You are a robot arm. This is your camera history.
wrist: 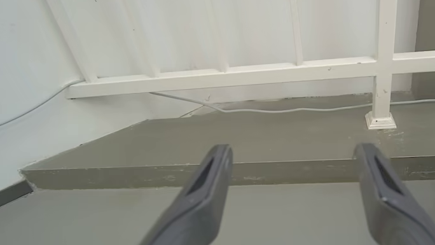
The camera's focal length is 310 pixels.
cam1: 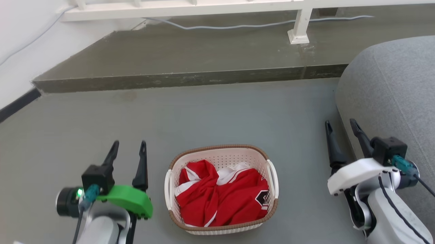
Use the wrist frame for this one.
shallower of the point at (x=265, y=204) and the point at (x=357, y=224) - the point at (x=357, y=224)
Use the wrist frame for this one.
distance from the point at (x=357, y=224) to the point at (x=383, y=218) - 0.621 m
